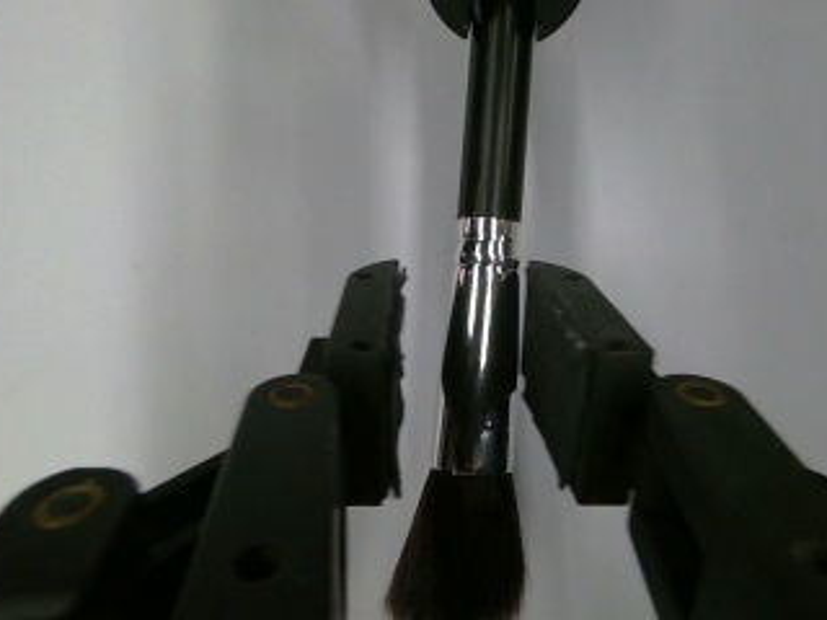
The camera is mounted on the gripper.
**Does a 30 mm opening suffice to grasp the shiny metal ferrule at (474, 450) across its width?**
yes

